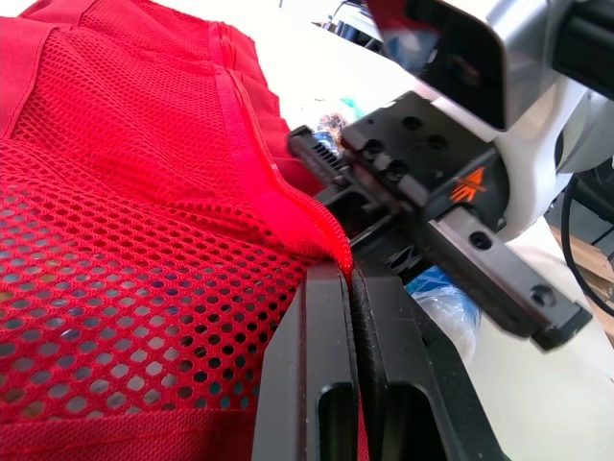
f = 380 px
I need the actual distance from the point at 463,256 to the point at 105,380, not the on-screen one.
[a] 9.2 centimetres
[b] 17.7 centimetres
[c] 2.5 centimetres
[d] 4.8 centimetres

[a]

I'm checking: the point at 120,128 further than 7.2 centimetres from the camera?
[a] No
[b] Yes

[b]

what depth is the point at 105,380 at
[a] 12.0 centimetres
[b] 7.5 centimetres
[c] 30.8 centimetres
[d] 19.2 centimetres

[b]

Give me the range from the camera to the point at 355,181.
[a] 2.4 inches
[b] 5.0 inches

[b]

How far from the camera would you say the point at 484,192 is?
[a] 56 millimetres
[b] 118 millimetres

[b]

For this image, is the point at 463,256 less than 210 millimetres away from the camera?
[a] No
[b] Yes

[b]

